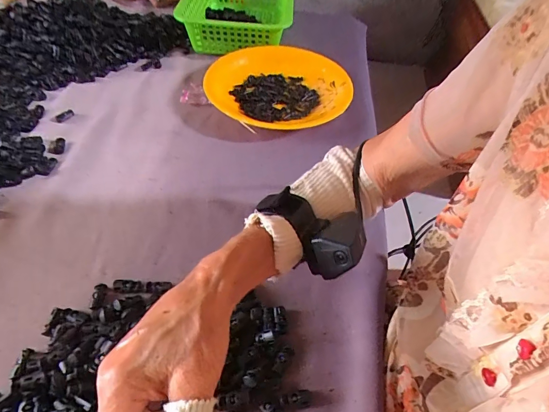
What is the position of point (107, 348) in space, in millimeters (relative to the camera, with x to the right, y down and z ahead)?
(-148, 126, 318)

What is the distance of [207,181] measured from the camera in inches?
19.55

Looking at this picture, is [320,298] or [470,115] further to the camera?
[320,298]

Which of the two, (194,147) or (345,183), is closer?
(345,183)

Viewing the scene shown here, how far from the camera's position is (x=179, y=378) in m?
0.189

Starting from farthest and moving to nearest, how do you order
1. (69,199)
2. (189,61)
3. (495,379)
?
(189,61)
(69,199)
(495,379)

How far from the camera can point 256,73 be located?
66.7 centimetres

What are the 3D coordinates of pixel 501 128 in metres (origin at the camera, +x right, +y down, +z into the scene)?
(0.143, -0.049, 0.226)

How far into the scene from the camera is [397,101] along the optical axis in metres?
1.756

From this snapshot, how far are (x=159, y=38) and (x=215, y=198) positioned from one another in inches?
16.64

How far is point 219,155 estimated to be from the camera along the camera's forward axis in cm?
53.2

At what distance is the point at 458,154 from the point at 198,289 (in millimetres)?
215

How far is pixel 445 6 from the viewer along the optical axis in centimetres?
146.7

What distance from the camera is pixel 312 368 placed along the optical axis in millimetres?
349

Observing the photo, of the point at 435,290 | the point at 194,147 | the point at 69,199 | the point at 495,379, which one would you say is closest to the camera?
the point at 495,379

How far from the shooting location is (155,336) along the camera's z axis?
198 mm

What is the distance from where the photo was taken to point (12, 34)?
25.77 inches

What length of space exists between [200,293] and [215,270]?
0.019 metres

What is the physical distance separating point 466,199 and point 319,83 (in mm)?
465

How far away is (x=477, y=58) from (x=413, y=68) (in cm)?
168.0

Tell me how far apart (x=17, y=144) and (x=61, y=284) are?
0.829 feet

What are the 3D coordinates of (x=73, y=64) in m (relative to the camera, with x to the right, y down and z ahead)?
(-0.361, -0.253, 0.643)
